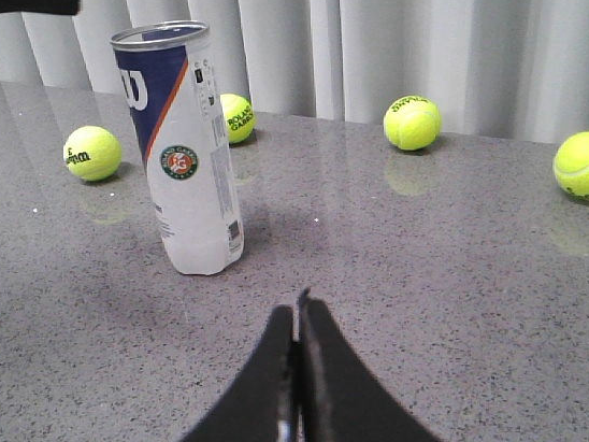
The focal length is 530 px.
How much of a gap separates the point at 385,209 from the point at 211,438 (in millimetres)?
498

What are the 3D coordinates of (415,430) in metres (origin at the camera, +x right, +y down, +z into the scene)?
(0.015, 0.027, 0.069)

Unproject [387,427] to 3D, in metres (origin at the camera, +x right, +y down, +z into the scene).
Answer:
(0.012, 0.026, 0.070)

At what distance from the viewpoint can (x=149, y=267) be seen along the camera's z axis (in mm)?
501

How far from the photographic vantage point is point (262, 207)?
0.582m

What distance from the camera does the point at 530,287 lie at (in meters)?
0.430

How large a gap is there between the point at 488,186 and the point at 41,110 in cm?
77.8

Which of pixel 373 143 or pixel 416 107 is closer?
pixel 416 107

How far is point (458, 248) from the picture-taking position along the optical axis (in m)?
0.483

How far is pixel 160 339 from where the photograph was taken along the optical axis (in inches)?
16.38

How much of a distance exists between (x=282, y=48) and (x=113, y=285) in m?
0.455

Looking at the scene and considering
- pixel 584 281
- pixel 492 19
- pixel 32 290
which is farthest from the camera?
pixel 492 19

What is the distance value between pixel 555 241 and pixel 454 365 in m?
0.184

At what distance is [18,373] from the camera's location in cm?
39.9

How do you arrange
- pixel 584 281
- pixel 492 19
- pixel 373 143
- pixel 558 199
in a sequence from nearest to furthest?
pixel 584 281, pixel 558 199, pixel 492 19, pixel 373 143

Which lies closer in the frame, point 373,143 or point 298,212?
point 298,212

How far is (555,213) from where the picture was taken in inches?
20.36

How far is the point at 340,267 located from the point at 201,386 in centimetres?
16.4

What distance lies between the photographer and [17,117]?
0.923 m

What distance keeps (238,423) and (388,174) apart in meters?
0.566

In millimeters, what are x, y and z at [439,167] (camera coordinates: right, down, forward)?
(170, -64, 624)

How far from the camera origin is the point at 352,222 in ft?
1.762

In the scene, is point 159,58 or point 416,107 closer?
point 159,58
